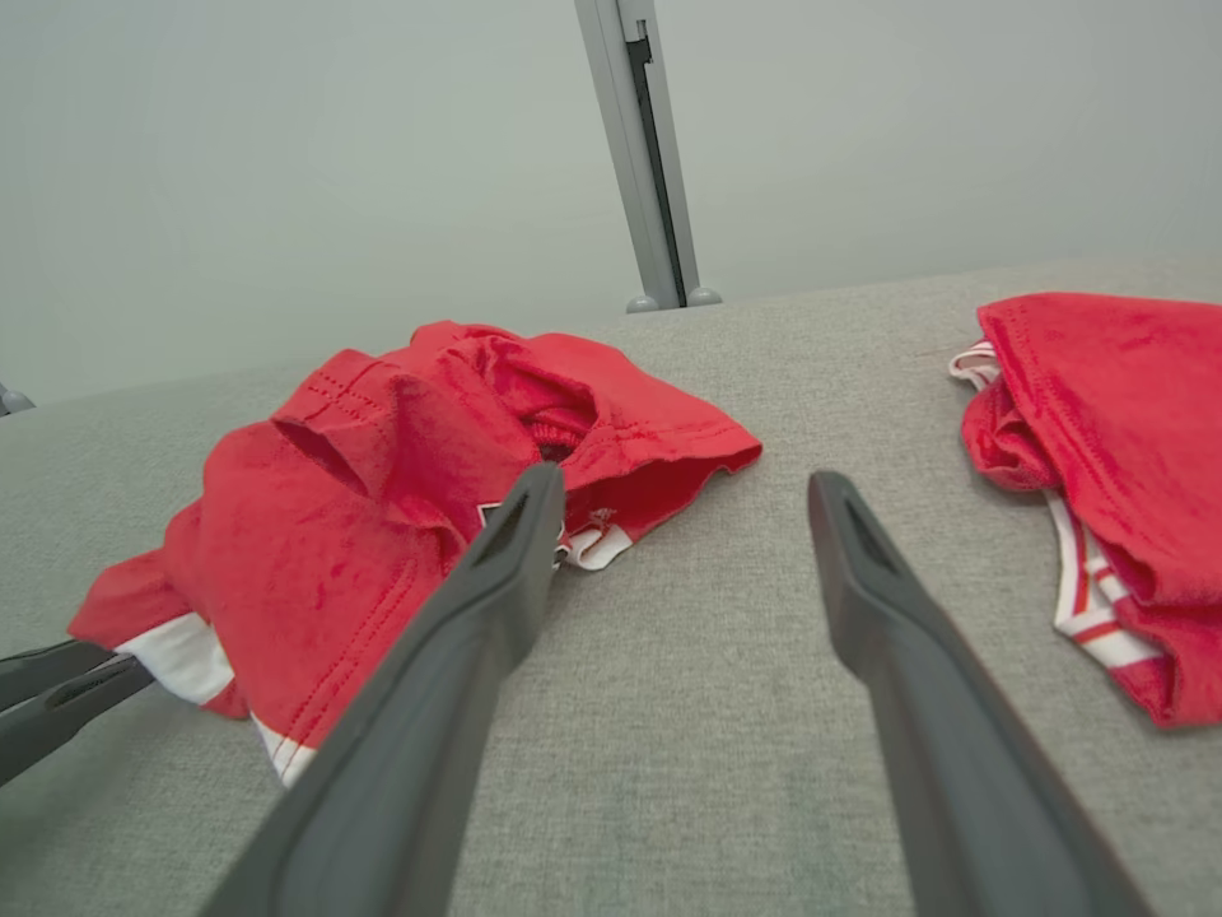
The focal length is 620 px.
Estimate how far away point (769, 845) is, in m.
0.15
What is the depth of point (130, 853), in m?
0.18
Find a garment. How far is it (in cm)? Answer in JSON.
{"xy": [262, 609], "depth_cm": 18.6}
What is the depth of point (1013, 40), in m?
0.52
